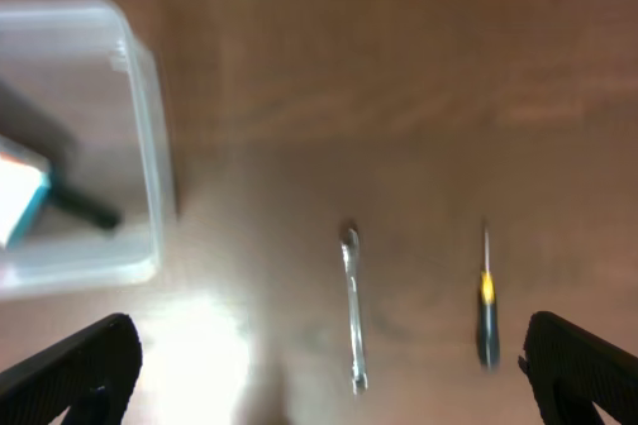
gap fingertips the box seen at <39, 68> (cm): 38.5
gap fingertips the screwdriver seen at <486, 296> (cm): 36.8
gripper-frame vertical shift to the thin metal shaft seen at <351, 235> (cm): down: 13.3
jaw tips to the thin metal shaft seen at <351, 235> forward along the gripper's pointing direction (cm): 28.0
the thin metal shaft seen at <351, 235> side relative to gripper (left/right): right
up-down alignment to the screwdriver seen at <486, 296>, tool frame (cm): down: 19.5
